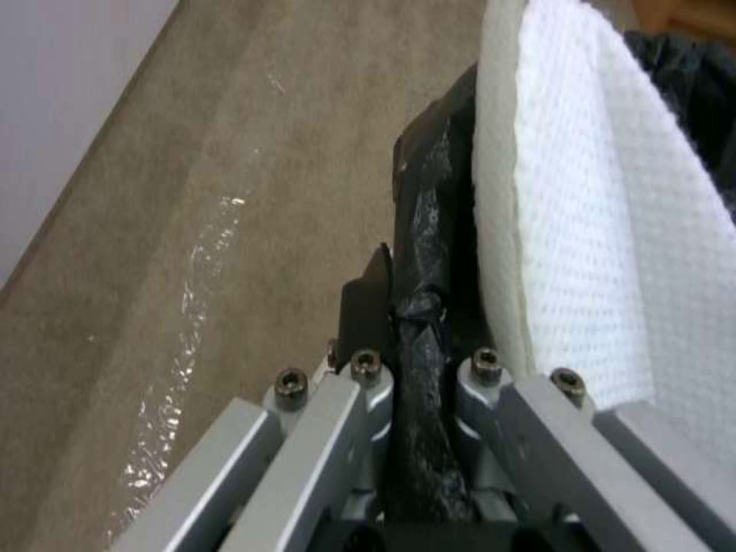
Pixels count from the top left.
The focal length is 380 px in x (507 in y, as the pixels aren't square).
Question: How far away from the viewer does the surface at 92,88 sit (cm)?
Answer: 54 cm.

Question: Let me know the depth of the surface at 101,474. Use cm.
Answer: 43 cm.

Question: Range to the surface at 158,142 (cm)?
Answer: 61 cm.

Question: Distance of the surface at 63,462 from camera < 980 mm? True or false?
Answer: True.

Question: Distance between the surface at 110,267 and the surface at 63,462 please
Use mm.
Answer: 193 mm.

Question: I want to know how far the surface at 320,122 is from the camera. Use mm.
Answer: 689 mm.

